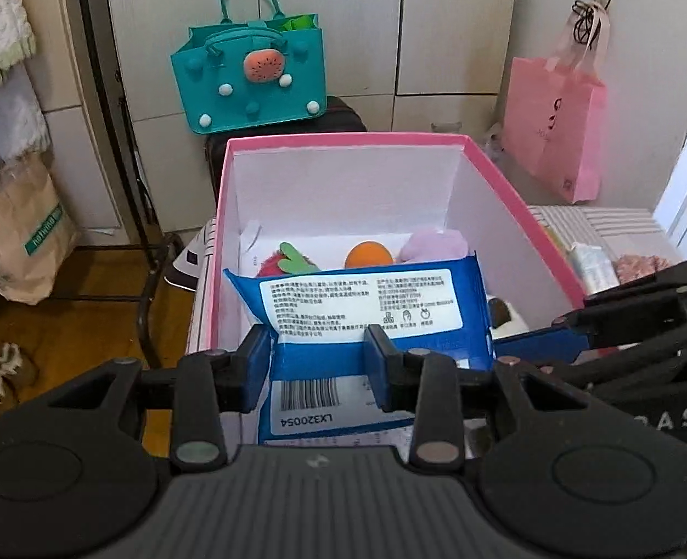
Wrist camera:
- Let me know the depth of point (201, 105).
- 73.3 cm
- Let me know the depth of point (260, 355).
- 12.9 cm
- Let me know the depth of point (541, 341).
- 16.9 cm
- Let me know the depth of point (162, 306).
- 111.9 cm
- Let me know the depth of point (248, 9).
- 76.4 cm
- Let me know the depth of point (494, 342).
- 18.0 cm
